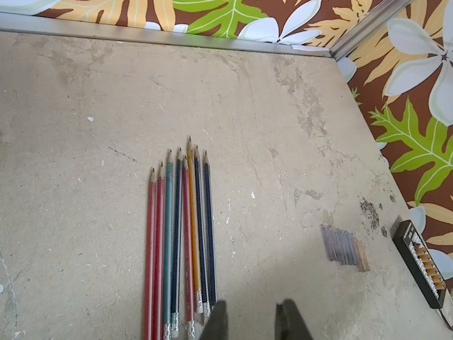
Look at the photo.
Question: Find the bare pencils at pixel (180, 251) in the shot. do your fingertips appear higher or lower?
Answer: lower

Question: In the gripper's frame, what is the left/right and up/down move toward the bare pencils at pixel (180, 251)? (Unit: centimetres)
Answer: 7.7 to the left, 13.5 down

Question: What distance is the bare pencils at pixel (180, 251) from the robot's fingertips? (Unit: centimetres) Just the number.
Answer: 22.6

